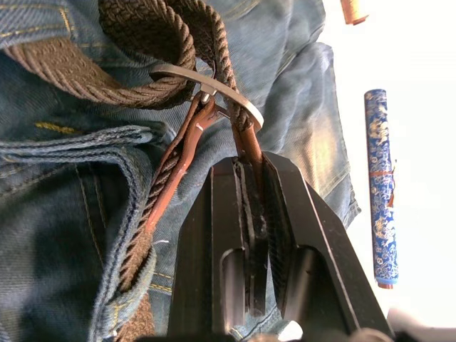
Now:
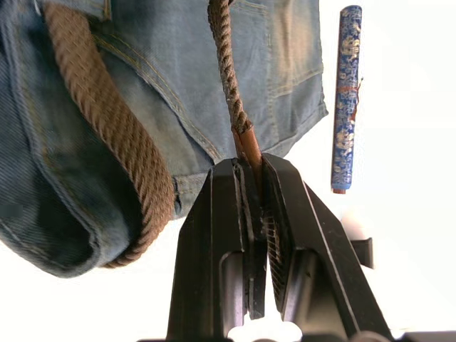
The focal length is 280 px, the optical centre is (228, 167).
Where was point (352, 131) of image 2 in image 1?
[391, 219]
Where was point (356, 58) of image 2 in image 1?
[386, 141]
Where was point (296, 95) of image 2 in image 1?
hidden
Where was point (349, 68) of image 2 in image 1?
[380, 152]
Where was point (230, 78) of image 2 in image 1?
moved
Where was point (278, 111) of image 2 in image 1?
hidden
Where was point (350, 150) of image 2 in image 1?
[392, 240]
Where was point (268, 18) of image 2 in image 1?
hidden
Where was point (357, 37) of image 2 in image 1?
[384, 119]
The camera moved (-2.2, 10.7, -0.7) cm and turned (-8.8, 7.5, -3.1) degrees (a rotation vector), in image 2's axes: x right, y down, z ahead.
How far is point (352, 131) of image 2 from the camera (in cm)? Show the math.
In image 1: (391, 219)
Lens distortion: small
Corrected for the turn = (391, 219) rotated by (8.8, -7.5, 3.1) degrees = (341, 181)
Shift in y = 181 − 131 = 50 px
Pixels from centre = 181 − 167 = 14 px
Depth = (focal length × move down − pixels from centre × move ahead) ÷ shift = (280 × 10.7 − 14 × (-0.7)) ÷ 50 = (2996 − (-9.8)) ÷ 50 = 3005.8 ÷ 50 = 60.1 cm
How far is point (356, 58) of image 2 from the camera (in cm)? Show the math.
In image 1: (386, 141)
Lens distortion: small
Corrected for the turn = (386, 141) rotated by (8.8, -7.5, 3.1) degrees = (346, 107)
Shift in y = 107 − 58 = 49 px
Pixels from centre = 107 − 167 = -60 px
Depth = (focal length × move down − pixels from centre × move ahead) ÷ shift = (280 × 10.7 − (-60) × (-0.7)) ÷ 49 = (2996 − 42) ÷ 49 = 2954 ÷ 49 = 60.3 cm
